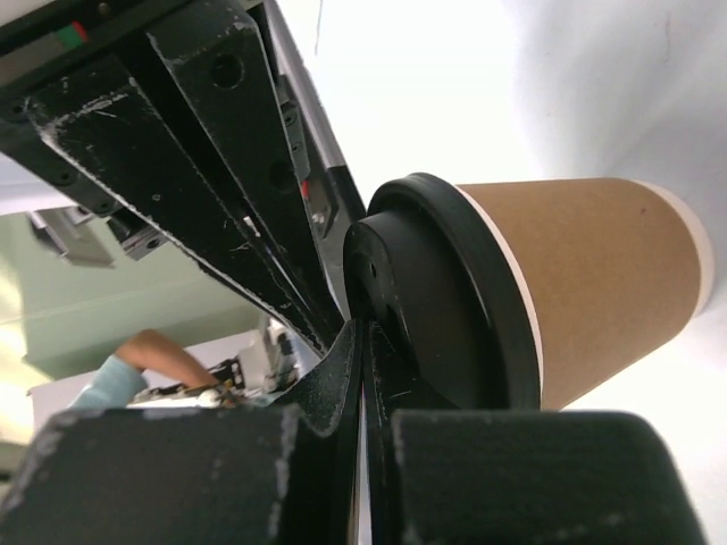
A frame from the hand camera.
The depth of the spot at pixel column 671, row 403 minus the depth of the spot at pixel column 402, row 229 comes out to 50 mm.
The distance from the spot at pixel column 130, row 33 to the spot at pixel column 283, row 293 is 77 mm.
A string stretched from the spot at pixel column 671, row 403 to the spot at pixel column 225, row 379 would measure 1139 mm.
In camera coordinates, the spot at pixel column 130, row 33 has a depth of 90 mm.
